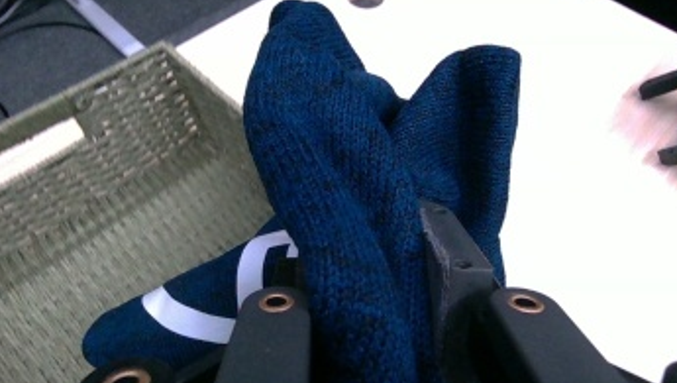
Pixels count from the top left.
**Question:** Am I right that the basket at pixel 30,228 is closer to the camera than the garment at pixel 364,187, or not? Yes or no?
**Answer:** No.

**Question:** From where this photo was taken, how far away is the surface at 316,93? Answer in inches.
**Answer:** 4.1 inches.

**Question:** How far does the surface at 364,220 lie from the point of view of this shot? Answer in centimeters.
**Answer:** 8.7 centimeters.

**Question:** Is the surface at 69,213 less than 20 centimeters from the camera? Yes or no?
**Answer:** No.

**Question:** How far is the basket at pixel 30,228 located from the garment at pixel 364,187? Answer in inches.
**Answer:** 14.8 inches.

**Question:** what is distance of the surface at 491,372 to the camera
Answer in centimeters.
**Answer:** 7.0 centimeters.

